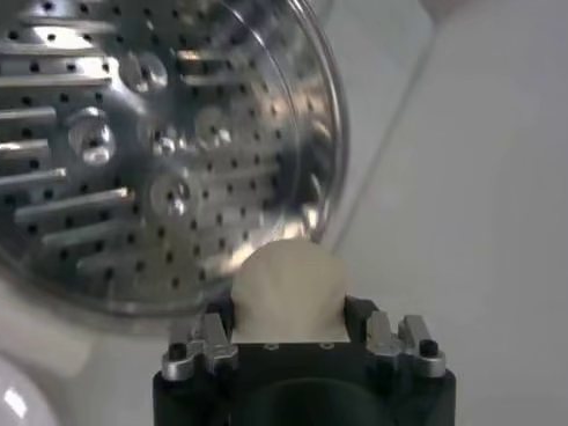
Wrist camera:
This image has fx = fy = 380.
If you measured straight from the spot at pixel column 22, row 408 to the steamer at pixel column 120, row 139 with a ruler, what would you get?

11 inches

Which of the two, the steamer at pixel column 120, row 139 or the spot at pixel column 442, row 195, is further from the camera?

The spot at pixel column 442, row 195

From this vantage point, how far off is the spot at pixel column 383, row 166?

24 inches

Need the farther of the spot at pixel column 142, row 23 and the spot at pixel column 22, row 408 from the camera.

The spot at pixel column 22, row 408

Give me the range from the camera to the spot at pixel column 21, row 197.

11 inches

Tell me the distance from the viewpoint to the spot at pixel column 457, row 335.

24 inches

